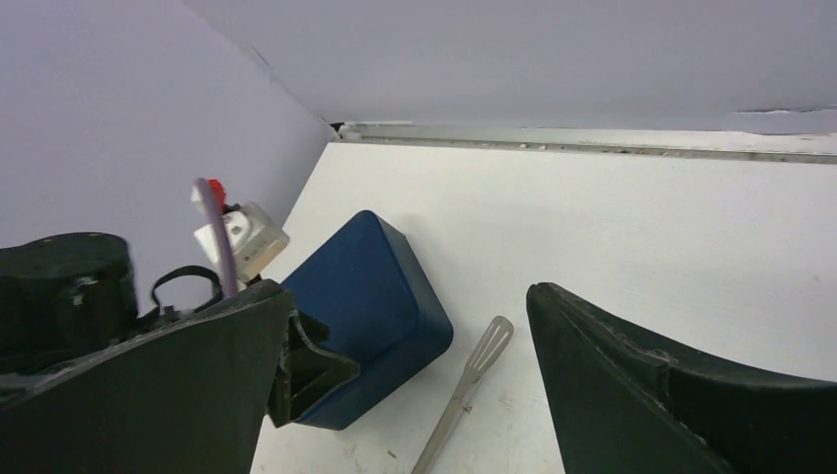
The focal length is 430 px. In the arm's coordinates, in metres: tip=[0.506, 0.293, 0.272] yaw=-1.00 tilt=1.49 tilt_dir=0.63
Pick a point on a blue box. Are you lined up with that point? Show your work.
Blue box: pixel (358, 285)
Where the gripper would land if lowered straight down: (603, 415)
Error right in the picture ≈ -0.204 m
Error up in the picture ≈ 0.144 m
Picture right, in the arm's axes = (cos(yaw), sin(yaw)) = (cos(-1.00), sin(-1.00)) = (0.540, -0.841)
Picture up, in the arm's axes = (-sin(yaw), cos(yaw)) = (0.841, 0.540)
Move = error right × picture right + error up × picture up = -0.204 × (0.540, -0.841) + 0.144 × (0.841, 0.540) = (0.011, 0.249) m
Goal = tip + move = (0.506, 0.293) + (0.011, 0.249) = (0.517, 0.542) m
Distance to move = √(0.011² + 0.249²) = 0.249 m
Lined up (within 0.02 m)? 0.249 ≥ 0.02, so no
